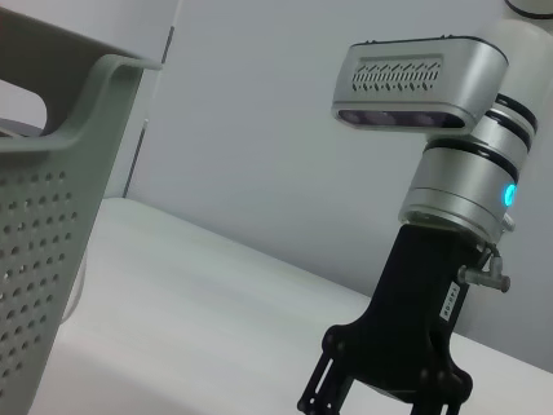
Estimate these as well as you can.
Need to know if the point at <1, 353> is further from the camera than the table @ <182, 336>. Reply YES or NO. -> NO
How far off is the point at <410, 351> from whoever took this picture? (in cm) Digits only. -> 40.1
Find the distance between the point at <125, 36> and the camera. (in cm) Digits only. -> 81.7
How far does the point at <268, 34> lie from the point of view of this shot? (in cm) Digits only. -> 87.1
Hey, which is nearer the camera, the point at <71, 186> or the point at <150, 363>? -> point at <71, 186>
